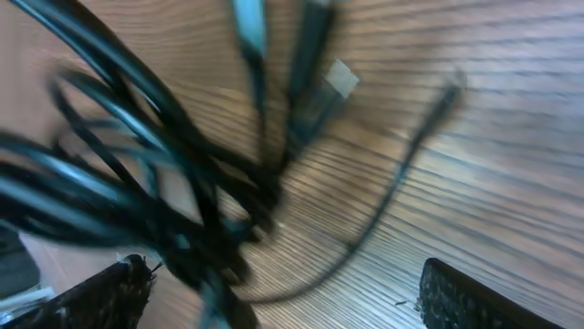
Of the spot at <332, 254> and the spot at <273, 297>, the camera is closer to the spot at <332, 254>.
Relative to the camera, the spot at <268, 122> sits at a depth of 21.4 cm.
Along the camera's viewing axis, the spot at <344, 288> is 18.6 cm out.
Judging by eye, the spot at <368, 263> is 17.5 cm from the camera.
The spot at <540, 40> and the spot at <498, 83> sit about 2.1 cm from each other.
From where the picture was taken, the spot at <498, 83> is about 13.3 cm away.
